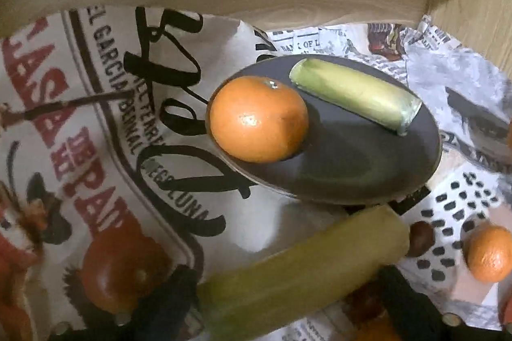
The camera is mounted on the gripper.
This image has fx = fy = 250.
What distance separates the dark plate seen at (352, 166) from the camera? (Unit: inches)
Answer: approx. 6.7 inches
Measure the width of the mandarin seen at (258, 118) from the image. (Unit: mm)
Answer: approx. 63 millimeters
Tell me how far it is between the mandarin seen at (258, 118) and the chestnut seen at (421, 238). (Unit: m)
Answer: approx. 0.120 meters
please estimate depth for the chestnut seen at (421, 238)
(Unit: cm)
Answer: approx. 13.6 centimeters
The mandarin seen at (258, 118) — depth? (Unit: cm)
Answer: approx. 13.1 centimeters
